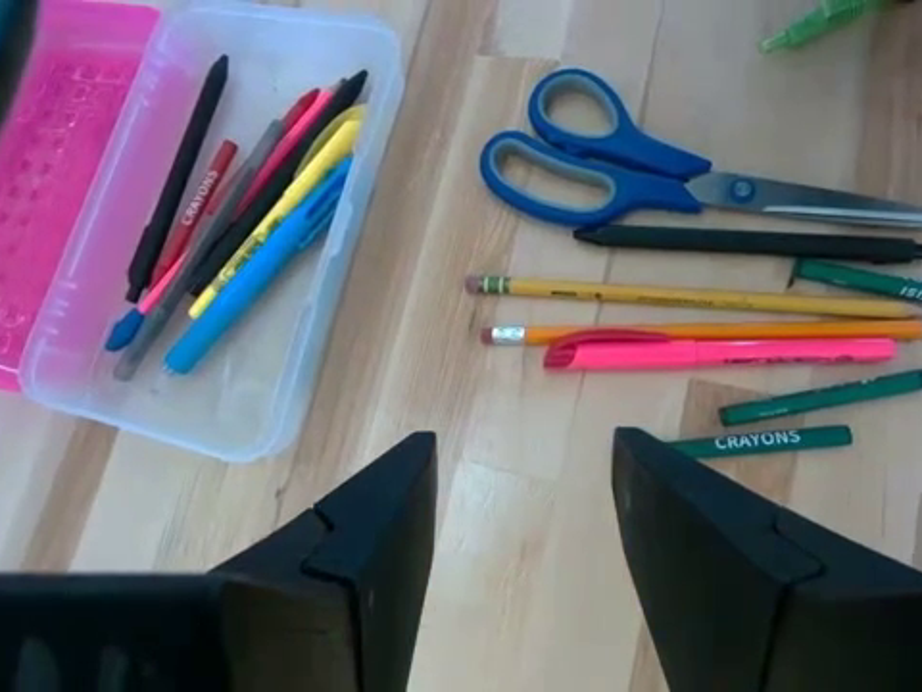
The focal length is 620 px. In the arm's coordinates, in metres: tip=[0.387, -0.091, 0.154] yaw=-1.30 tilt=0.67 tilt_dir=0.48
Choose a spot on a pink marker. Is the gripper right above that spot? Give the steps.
Pink marker: at (717, 350)
Where the gripper would land: (561, 510)
Gap right in the picture ≈ 0.067 m
Gap up in the picture ≈ 0.061 m
Picture right, in the arm's axes = (cos(yaw), sin(yaw)) = (cos(-1.30), sin(-1.30)) = (0.267, -0.964)
Picture up, in the arm's axes = (-sin(yaw), cos(yaw)) = (0.964, 0.267)
Move = gap right * picture right + gap up * picture up = 0.067 * (0.267, -0.964) + 0.061 * (0.964, 0.267) = (0.077, -0.048) m
New position = tip + move = (0.387, -0.091) + (0.077, -0.048) = (0.464, -0.139) m
Distance to move = sqrt(0.077^2 + (-0.048)^2) = 0.091 m
Lined up (within 0.02 m)? 0.091 >= 0.02, so no
